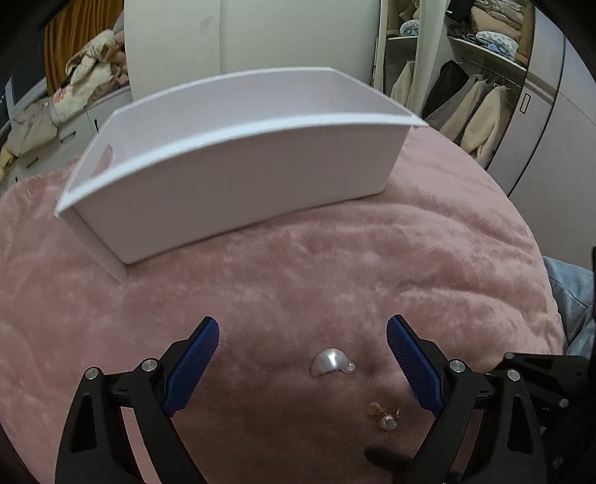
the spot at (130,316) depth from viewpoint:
0.137 m
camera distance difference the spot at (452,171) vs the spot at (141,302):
0.125 m
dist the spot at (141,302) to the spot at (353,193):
0.214 m
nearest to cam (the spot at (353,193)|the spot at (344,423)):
The spot at (344,423)
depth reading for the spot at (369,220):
0.201 m
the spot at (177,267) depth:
0.169 m
